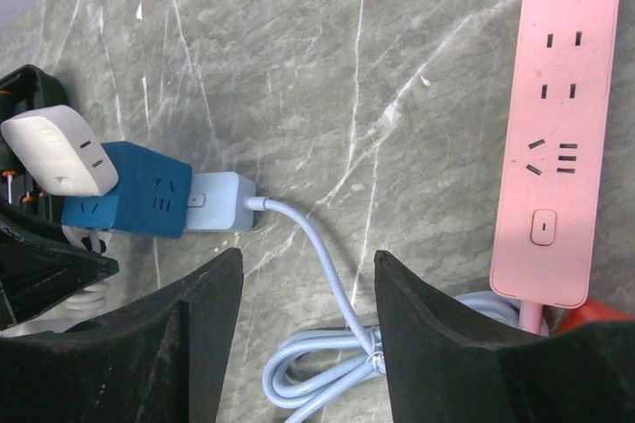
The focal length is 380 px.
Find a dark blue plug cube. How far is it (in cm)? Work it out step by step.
Pixel: (142, 209)
Edges: (121, 231), (134, 145)
Apparent size = √((134 − 121)² + (231 − 145)²) = 87 px
True size ≈ 5.7 cm
Distance from the camera = focal length × true size / apparent size = 380 × 5.7 / 87 = 24.9 cm
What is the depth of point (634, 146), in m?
0.21
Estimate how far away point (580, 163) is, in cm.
18.9
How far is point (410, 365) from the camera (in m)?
0.09
